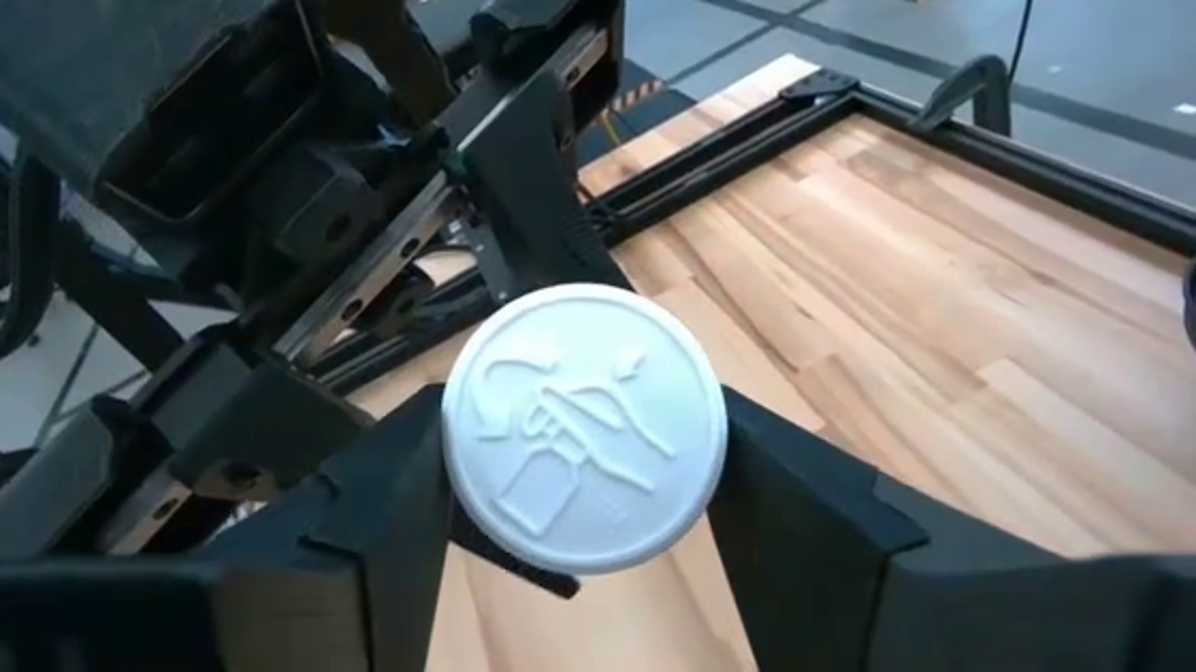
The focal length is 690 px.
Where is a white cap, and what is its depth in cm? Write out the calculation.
Location: (580, 402)
Edge pixels: (585, 284), (585, 572)
Size in pixels = 572 - 284 = 288 px
Real size ≈ 3.7 cm
Depth = focal length · real size / size in pixels = 690 · 3.7 / 288 = 8.9 cm
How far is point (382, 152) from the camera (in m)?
0.154
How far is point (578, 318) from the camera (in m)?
0.094
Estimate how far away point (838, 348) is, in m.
0.512
